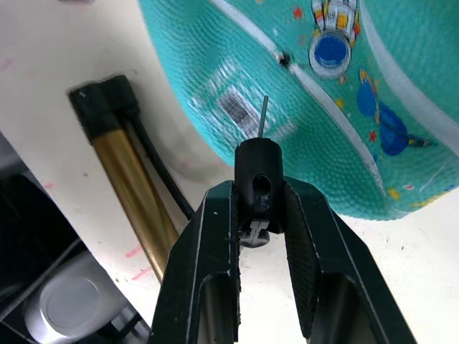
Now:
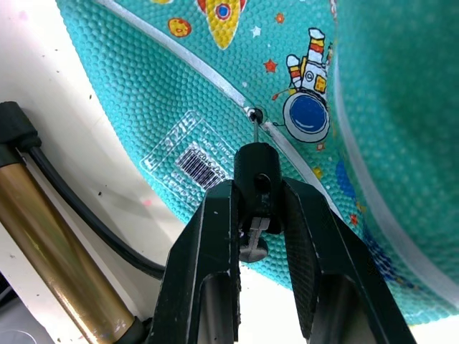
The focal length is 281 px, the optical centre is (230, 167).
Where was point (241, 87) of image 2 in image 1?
[272, 34]
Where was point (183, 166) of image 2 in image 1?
[222, 105]
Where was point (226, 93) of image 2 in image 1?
[260, 41]
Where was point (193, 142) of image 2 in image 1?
[231, 85]
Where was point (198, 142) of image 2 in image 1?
[235, 86]
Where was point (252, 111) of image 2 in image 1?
[281, 57]
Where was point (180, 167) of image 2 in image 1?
[220, 106]
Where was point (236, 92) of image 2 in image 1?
[268, 39]
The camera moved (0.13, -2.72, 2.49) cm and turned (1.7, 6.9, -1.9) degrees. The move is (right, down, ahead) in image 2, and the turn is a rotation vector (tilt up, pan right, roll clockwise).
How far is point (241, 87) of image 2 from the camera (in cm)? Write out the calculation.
In image 1: (272, 34)
Lens distortion: small
Corrected for the turn = (272, 34) rotated by (-1.7, -6.9, 1.9) degrees = (242, 46)
Disparity in y = 46 - 87 = -41 px
Pixels from centre = 46 - 167 = -121 px
Depth = (focal length × move down - pixels from centre × move ahead) / disparity = (281 × (-2.72) - (-121) × 2.49) / (-41) = (-764.32 - (-301.29)) / (-41) = -463.03 / (-41) = 11.3 cm
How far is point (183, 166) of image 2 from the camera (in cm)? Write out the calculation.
In image 1: (222, 105)
Lens distortion: small
Corrected for the turn = (222, 105) rotated by (-1.7, -6.9, 1.9) degrees = (190, 112)
Disparity in y = 112 - 166 = -54 px
Pixels from centre = 112 - 167 = -55 px
Depth = (focal length × move down - pixels from centre × move ahead) / disparity = (281 × (-2.72) - (-55) × 2.49) / (-54) = (-764.32 - (-136.95)) / (-54) = -627.37 / (-54) = 11.6 cm
